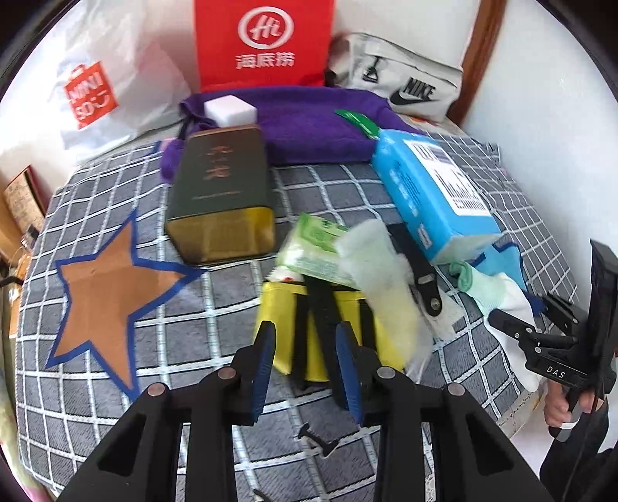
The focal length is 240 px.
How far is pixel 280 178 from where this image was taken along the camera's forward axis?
24.6cm

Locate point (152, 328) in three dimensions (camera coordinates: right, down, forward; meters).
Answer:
(-0.119, 0.047, 0.153)

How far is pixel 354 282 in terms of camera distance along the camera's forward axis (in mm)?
140

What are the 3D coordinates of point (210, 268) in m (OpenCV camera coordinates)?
(-0.078, 0.000, 0.186)

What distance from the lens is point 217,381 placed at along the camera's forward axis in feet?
0.234

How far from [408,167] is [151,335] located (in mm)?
272

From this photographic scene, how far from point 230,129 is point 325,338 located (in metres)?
0.201

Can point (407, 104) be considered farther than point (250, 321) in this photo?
Yes

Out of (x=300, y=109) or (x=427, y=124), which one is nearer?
(x=300, y=109)

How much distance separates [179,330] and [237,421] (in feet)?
0.388

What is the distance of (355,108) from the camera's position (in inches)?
14.23

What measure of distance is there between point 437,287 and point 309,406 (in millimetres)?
142

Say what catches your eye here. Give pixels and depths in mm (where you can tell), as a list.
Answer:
- yellow pouch (282,309): 147 mm
- purple towel (309,124): 313 mm
- mesh pouch (378,263)
- green wipes pack (313,247): 151 mm
- dark tin (220,193): 146 mm
- red bag (262,43)

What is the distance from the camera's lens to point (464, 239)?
0.173 metres

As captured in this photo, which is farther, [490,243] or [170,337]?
[490,243]

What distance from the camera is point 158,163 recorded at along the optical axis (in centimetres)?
24.6

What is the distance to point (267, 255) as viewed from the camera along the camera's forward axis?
19.8cm

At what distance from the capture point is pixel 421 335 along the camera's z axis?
14.7cm
